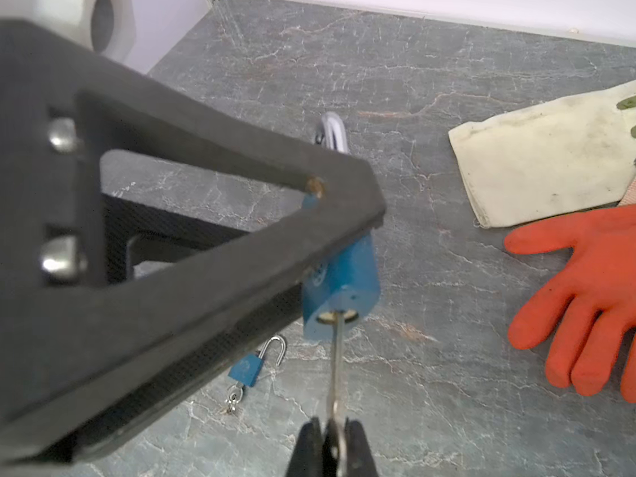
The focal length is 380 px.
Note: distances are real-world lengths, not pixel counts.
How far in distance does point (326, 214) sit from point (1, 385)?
57mm

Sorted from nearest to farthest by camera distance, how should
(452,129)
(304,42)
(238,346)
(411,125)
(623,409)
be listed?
(238,346) → (623,409) → (452,129) → (411,125) → (304,42)

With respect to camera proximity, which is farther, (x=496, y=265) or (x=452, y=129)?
(x=452, y=129)

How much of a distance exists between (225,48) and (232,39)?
26 millimetres

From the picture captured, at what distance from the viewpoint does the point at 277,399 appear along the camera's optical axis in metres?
0.340

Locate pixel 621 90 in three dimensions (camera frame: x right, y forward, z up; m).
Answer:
(0.327, 0.397, 0.150)

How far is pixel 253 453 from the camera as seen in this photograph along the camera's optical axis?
0.325 m

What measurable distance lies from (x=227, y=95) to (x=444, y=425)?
49.6 cm

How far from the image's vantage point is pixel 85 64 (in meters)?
0.070

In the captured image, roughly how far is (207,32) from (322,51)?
0.245 meters

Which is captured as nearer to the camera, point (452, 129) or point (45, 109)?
point (45, 109)

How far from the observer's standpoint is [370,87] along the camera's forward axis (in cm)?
50.6

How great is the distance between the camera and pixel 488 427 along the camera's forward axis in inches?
11.46

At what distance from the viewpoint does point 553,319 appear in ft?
0.999

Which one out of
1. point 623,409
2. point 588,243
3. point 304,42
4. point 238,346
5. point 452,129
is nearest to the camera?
point 238,346

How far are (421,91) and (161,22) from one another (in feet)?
1.692

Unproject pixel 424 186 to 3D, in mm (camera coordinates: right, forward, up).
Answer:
(116, 409, 53)

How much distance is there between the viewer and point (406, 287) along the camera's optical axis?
1.181 feet

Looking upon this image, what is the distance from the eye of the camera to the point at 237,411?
1.129 ft

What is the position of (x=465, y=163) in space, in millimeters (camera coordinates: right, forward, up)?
(158, 402, 75)

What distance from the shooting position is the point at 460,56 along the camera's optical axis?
0.492 metres

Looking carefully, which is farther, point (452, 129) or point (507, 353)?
point (452, 129)

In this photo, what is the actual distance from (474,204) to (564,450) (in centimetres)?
20.7
